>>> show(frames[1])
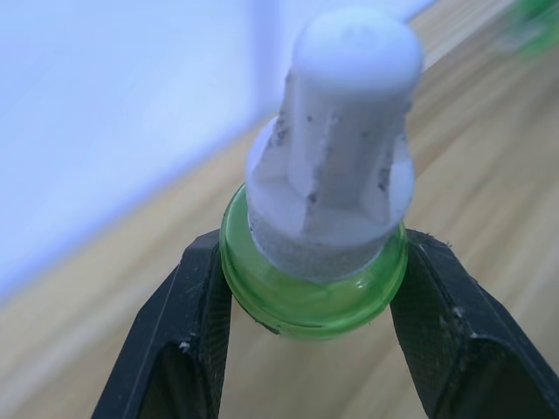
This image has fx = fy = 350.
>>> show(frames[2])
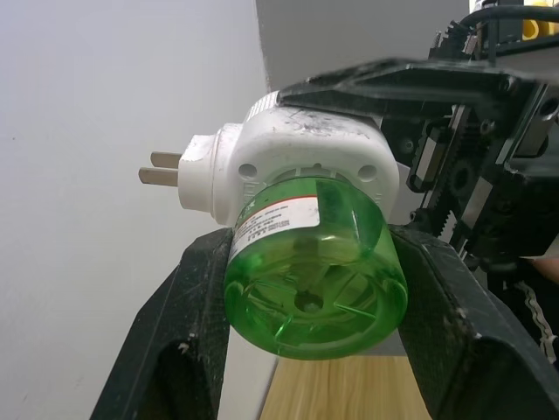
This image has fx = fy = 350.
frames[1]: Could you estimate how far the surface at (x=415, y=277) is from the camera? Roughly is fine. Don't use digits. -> three inches
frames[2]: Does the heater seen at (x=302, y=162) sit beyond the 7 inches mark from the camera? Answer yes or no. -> no
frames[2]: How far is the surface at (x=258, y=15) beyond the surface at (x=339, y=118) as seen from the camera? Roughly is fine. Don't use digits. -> twenty-two inches
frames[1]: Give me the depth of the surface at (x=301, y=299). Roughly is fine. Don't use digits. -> three inches
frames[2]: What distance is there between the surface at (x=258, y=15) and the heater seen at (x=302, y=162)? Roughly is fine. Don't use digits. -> twenty-six inches
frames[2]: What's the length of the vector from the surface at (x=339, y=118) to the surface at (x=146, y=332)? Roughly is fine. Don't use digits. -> three inches
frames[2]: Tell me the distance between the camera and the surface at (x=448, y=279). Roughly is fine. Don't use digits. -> three inches
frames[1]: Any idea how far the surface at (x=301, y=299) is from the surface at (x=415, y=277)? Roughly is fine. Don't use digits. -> one inch
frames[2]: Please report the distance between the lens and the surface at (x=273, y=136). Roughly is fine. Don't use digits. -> three inches
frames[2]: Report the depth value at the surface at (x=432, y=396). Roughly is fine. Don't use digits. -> three inches
